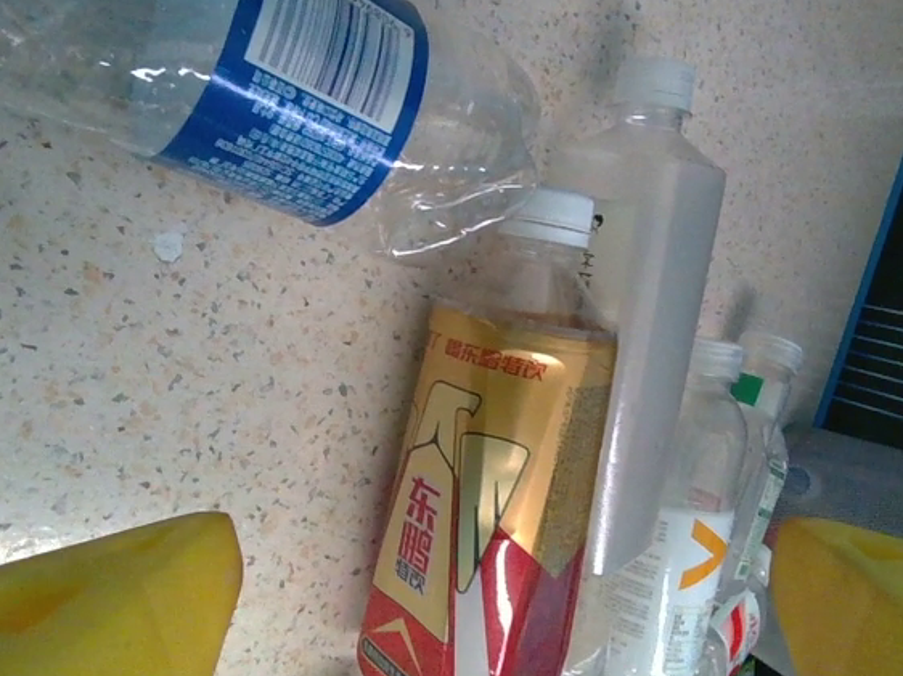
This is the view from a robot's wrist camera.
Rebuilding this photo as paper cutout layers, should the blue-label bottle near (286, 66) be placed behind the red-gold bottle near (479, 529)?
Answer: No.
Would a hand coming straight in from the left edge of the frame pass the blue-label bottle near (286, 66)'s horizontal position before reaching the frosted bottle near (648, 336)'s?
Answer: Yes.
If things can only be pushed rightward in the camera's view, which of the blue-label bottle near (286, 66) or the frosted bottle near (648, 336) should be pushed to widen the gap between them?
Answer: The frosted bottle.
